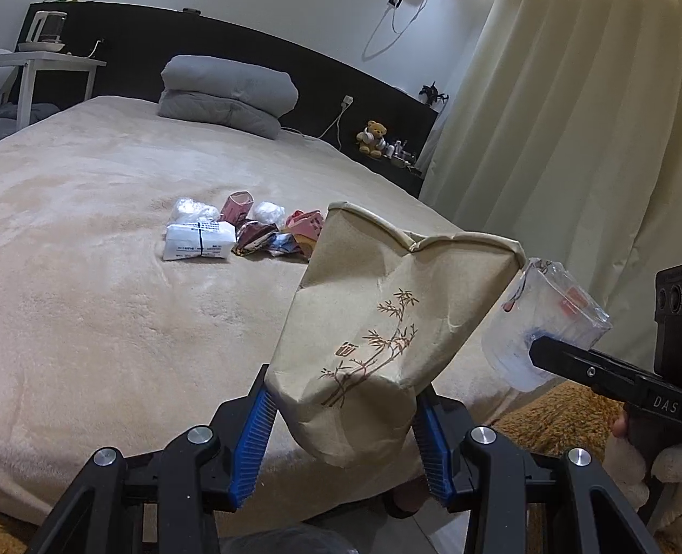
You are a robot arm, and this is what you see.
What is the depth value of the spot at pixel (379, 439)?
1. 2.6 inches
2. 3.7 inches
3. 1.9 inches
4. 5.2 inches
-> 2. 3.7 inches
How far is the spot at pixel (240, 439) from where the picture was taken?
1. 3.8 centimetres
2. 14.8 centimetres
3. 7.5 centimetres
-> 3. 7.5 centimetres
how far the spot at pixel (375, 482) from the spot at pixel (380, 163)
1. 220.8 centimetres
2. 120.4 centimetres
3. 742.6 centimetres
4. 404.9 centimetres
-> 1. 220.8 centimetres
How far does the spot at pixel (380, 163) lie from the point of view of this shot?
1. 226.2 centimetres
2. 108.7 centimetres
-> 1. 226.2 centimetres
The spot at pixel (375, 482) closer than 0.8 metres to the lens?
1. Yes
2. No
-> 1. Yes
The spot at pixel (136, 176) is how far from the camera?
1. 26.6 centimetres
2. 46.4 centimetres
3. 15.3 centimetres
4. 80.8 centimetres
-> 2. 46.4 centimetres
